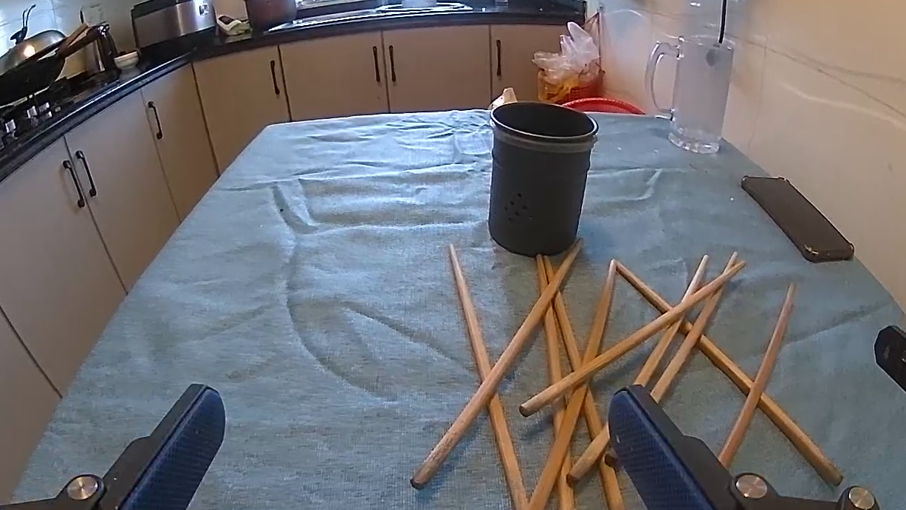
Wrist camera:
distance camera the dark cup
(Unit: inches) Round it. Just the number.
11

Compute the norm of the vector from the dark cup at column 542, row 143 to the wooden chopstick at column 440, row 453. (Unit: inches) Round it. Just the number.
8

Estimate the camera's range to the wooden chopstick at column 440, row 453. (Unit: inches) Round it. Just the number.
8

